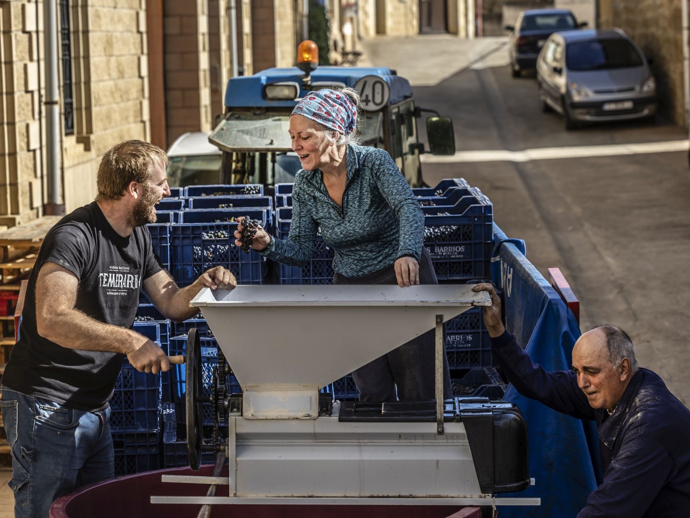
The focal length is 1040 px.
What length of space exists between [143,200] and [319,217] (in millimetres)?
800

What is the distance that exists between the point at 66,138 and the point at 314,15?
19.5 metres

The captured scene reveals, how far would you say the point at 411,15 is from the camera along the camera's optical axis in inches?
1768

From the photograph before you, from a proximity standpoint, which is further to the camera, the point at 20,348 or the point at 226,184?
the point at 226,184

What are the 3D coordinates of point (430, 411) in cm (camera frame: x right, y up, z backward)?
(32, -58, -394)

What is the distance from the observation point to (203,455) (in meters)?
5.30

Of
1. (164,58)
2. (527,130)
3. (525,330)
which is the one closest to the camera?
(525,330)

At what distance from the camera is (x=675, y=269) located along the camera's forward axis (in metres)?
11.8

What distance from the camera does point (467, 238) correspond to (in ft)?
21.6

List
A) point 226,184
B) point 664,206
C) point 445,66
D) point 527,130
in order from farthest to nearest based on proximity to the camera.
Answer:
point 445,66, point 527,130, point 664,206, point 226,184

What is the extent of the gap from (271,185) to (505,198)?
347 inches

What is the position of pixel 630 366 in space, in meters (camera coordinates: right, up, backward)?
(1.13, -0.43, -4.14)

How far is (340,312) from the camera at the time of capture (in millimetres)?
3793

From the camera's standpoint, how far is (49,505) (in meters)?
4.24

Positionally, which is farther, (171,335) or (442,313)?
(171,335)

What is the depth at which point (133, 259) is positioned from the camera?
4447 mm

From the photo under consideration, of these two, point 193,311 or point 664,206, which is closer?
point 193,311

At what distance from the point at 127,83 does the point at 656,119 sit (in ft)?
42.3

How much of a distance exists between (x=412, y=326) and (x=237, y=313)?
2.13 feet

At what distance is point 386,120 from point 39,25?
4.04 metres

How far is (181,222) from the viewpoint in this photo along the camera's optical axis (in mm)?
6388

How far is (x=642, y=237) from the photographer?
13.5 metres

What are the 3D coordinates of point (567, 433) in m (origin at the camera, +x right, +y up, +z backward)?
(1.06, -0.83, -4.97)
